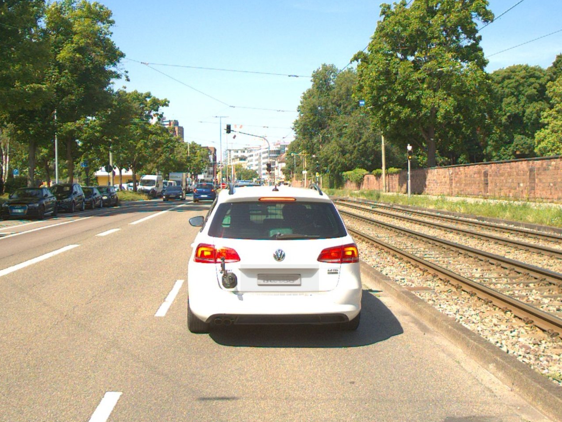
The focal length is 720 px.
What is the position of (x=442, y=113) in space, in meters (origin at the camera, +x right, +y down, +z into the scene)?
(11.90, -6.82, 52.53)

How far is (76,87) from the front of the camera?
4357cm

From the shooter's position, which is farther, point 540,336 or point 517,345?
point 540,336

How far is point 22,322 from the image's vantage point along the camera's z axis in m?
7.83

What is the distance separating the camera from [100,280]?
11.1 metres

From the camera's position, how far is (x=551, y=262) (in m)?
13.2

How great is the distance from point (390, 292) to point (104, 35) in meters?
38.3

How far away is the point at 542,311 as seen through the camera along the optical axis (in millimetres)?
7686

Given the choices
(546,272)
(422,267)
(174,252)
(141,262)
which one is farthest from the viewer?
(174,252)

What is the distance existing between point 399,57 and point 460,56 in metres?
6.77

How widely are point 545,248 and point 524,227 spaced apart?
22.9 feet

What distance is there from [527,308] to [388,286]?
235cm

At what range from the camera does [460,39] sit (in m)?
59.3

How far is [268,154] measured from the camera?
64500mm

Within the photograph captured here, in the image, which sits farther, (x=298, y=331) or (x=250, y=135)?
(x=250, y=135)

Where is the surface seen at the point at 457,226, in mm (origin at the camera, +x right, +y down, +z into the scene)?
(5807, 490, 23524)

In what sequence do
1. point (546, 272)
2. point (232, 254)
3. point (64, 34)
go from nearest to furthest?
point (232, 254) → point (546, 272) → point (64, 34)

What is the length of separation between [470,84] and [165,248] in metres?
43.1

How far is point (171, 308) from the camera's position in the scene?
861 cm

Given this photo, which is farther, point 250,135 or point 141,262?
point 250,135

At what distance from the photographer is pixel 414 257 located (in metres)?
13.4

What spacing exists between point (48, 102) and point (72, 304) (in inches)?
1404

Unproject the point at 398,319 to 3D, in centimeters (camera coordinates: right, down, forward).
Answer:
(132, 115, 804)
